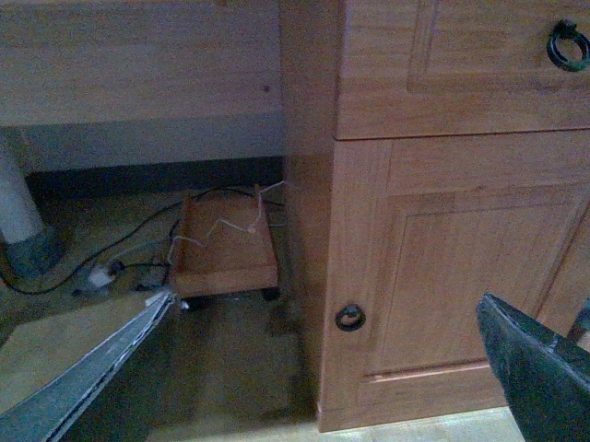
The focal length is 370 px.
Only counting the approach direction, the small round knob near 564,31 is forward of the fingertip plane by 299 mm.
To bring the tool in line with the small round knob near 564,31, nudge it right.
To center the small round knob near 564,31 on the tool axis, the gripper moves 235 mm right and 57 mm up.
